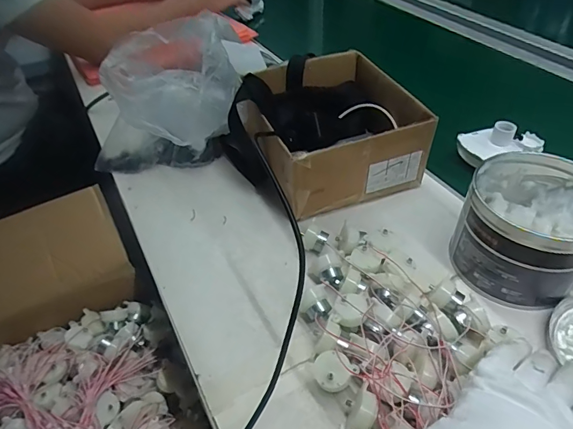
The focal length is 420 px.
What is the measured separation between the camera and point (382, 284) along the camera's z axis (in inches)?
16.55

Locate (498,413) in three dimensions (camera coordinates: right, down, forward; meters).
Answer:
(0.142, 0.133, 0.282)

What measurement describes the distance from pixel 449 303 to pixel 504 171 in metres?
0.164

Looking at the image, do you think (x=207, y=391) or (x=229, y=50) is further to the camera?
(x=229, y=50)

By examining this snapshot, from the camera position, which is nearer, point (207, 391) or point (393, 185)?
point (207, 391)

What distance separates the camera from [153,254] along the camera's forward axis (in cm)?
49.2

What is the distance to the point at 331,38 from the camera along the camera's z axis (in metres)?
1.673

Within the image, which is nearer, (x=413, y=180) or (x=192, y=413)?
(x=192, y=413)

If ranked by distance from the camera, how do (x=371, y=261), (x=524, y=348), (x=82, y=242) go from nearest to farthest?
1. (x=524, y=348)
2. (x=371, y=261)
3. (x=82, y=242)

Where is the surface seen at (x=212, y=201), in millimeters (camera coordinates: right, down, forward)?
(-98, -17, 561)

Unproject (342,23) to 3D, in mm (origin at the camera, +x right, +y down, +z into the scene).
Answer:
(219, -746, 1646)

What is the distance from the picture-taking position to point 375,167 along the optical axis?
0.505 meters

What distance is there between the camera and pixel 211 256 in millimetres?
491

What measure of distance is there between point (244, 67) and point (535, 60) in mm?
596

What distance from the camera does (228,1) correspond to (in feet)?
3.147

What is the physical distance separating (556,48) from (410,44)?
3.010 feet

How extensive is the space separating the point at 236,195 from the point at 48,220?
0.267 meters

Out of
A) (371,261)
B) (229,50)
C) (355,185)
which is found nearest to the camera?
(371,261)

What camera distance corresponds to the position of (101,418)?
0.448 metres

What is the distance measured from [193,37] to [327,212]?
0.320 meters

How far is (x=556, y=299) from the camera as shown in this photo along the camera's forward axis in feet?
1.352

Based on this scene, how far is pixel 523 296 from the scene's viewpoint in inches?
16.19

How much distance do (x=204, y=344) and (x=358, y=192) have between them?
0.256 meters
